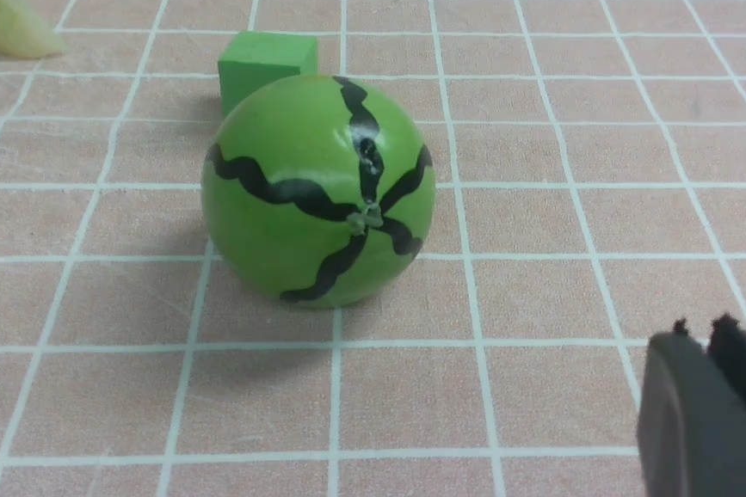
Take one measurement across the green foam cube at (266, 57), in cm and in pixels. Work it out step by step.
Real size ≈ 4.5 cm
Edge pixels: (218, 80), (312, 37)
Size in pixels = √((312 − 218)² + (80 − 37)²) = 103 px
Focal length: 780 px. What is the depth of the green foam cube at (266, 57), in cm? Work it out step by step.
Distance from the camera = focal length × real size ÷ size in pixels = 780 × 4.5 ÷ 103 = 34.1 cm
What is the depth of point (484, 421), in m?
0.245
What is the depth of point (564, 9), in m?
0.430
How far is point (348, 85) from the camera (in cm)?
24.6
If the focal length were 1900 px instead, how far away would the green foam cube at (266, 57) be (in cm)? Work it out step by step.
Distance from the camera = focal length × real size ÷ size in pixels = 1900 × 4.5 ÷ 103 = 83.0 cm
